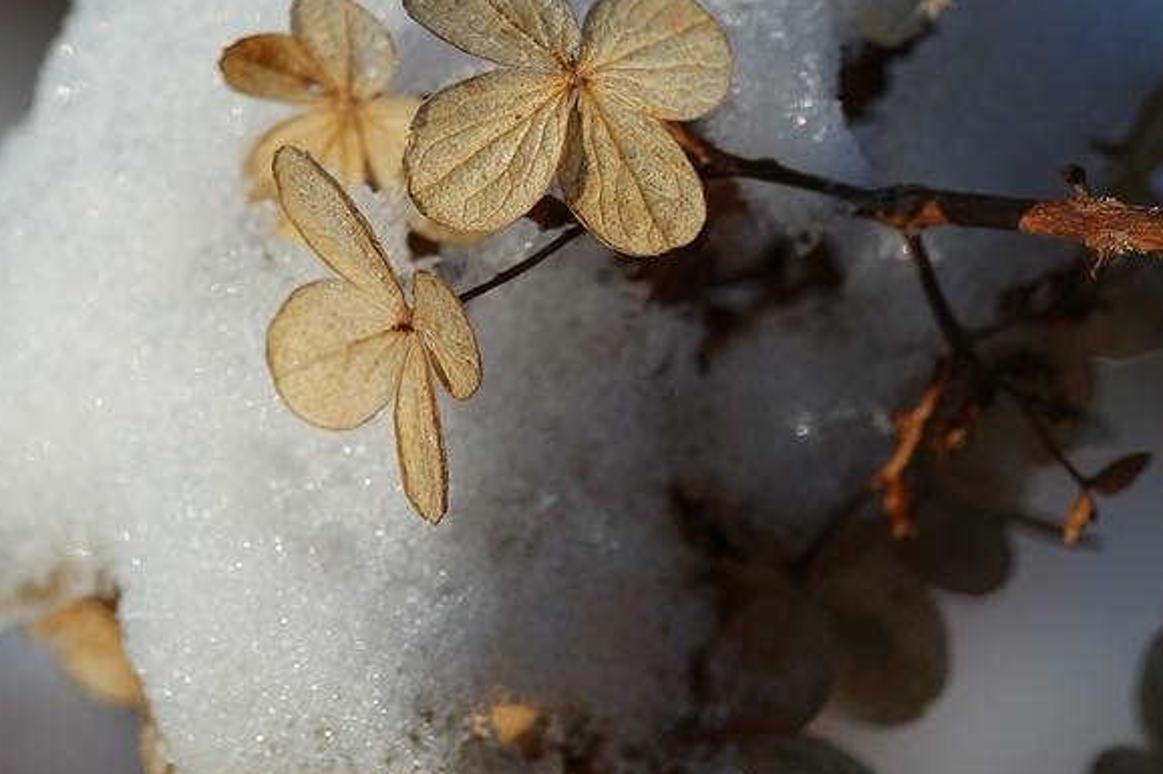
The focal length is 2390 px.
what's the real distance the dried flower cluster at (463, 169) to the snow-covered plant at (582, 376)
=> 40 millimetres
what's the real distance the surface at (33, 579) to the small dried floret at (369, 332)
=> 54 millimetres
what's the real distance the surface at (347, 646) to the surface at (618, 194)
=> 51 millimetres
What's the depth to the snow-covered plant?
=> 207 millimetres
